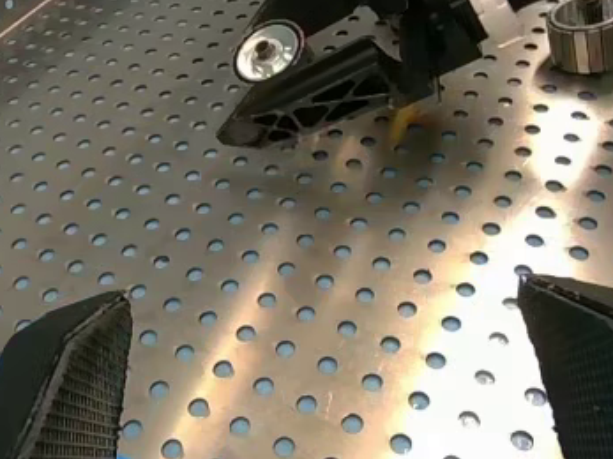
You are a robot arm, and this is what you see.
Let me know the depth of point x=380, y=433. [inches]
8.3 in
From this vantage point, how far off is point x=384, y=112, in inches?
12.3 in
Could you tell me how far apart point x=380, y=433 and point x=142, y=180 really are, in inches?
5.9 in
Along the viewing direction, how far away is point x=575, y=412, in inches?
3.7 in
